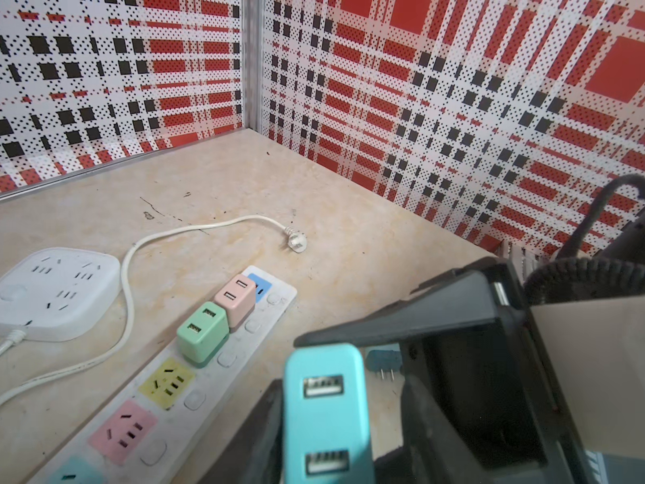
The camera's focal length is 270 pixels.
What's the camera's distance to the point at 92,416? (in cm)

It's 26.9 cm away.

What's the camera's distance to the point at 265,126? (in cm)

81.4 cm from the camera.

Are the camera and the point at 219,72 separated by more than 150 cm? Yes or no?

No.

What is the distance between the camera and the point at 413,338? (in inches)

It's roughly 4.0 in from the lens.

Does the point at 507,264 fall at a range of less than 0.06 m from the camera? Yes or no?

No.

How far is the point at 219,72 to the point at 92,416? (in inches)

About 26.5 in.

